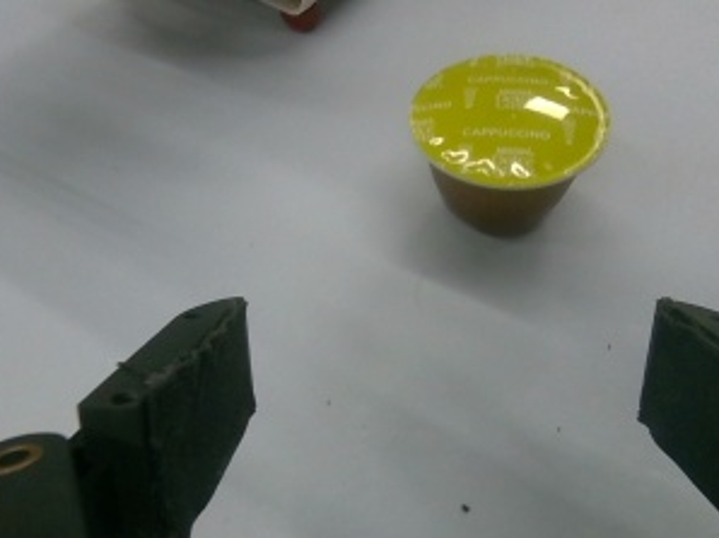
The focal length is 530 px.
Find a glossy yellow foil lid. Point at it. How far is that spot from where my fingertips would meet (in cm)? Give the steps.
Where the fingertips would meet: at (438, 319), depth ≈ 11.2 cm
Glossy yellow foil lid: at (510, 119), depth ≈ 13.9 cm
Ahead = object depth − fingertip depth = 13.9 − 11.2 = 2.7 cm
Right of the fingertips ≈ 2.1 cm
Down from the fingertips ≈ -5.2 cm
Straight-line distance = √(ahead² + right² + down²) = √(2.7² + 2.1² + (-5.2)²) = 6.2 cm
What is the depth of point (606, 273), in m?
0.156
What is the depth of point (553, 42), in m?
0.217
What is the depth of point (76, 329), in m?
0.155
